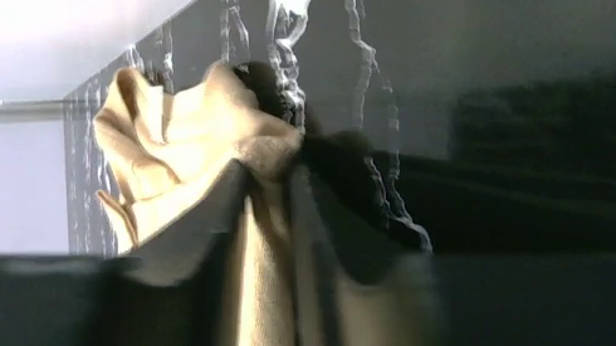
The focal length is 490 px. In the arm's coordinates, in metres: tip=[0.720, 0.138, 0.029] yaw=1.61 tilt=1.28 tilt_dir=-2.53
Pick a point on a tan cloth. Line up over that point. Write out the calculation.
Tan cloth: pixel (166, 144)
Where the gripper would land: (268, 168)
Error right in the image ~ -0.126 m
Error up in the image ~ 0.007 m
Image right, in the arm's axes = (cos(yaw), sin(yaw)) = (cos(1.61), sin(1.61)) = (-0.039, 0.999)
Image up, in the arm's axes = (-sin(yaw), cos(yaw)) = (-0.999, -0.039)
Move = error right * image right + error up * image up = -0.126 * (-0.039, 0.999) + 0.007 * (-0.999, -0.039) = (-0.002, -0.126) m
New position = tip + move = (0.720, 0.138) + (-0.002, -0.126) = (0.718, 0.012) m
Length of the move = sqrt((-0.002)**2 + (-0.126)**2) = 0.126 m
Lined up already (within 0.02 m)? 0.126 >= 0.02, so no
